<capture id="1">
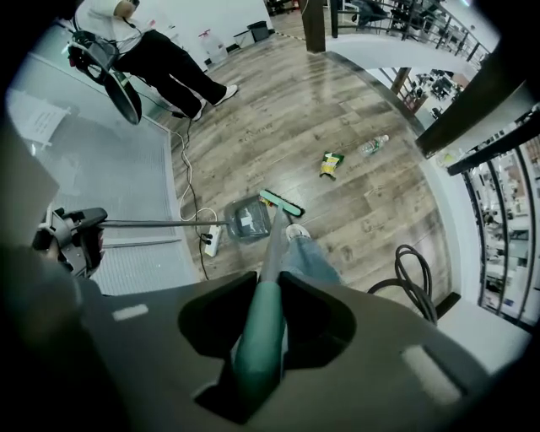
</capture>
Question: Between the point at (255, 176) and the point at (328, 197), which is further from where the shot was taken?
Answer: The point at (255, 176).

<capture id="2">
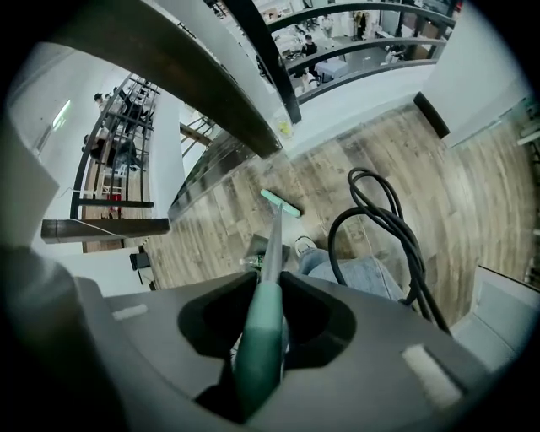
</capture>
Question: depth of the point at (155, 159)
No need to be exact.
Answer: 140 centimetres.

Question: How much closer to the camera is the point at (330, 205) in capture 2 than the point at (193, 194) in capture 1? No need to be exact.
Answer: 30 centimetres.

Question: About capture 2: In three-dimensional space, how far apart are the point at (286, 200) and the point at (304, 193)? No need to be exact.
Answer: 11 centimetres.

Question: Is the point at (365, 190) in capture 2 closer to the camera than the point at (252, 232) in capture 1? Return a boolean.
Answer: True

